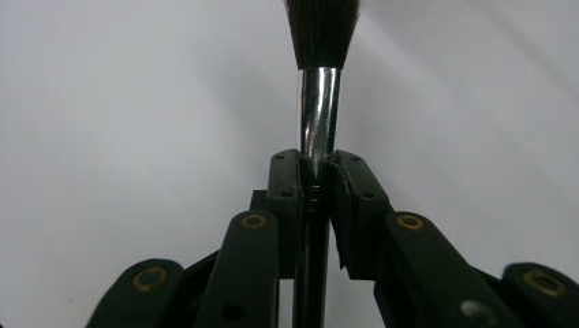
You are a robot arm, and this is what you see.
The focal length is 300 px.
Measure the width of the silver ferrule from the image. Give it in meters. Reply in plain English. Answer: To grasp the silver ferrule, the gripper must open about 0.010 m.
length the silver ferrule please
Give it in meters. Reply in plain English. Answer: At full length, the silver ferrule measures close to 0.028 m.
